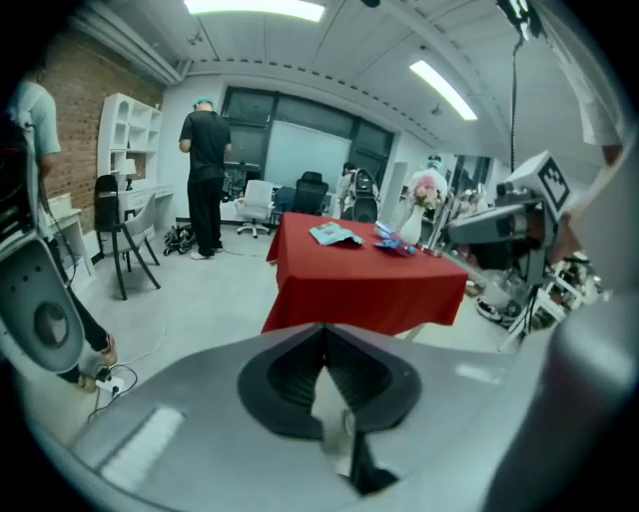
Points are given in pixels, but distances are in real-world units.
[request] So how far is point (405, 250) from point (327, 163)?
[reply] roughly 293.2 centimeters
[request] how far away is point (405, 250) from the camera in this shot
[reply] roughly 61.1 centimeters
[request] Give an estimate of the distance between point (308, 321) and point (449, 311).
[reply] roughly 68.3 centimeters
[request] Which is the far one, point (311, 125) or point (449, 311)?
[reply] point (311, 125)
[request] Find the distance between point (327, 163) and the camera.
[reply] roughly 289.1 centimeters
[request] Estimate how far from the lens point (240, 155) is.
[reply] roughly 242.6 centimeters
[request] How far from the camera would you say point (214, 340) is?
[reply] roughly 76.8 centimeters
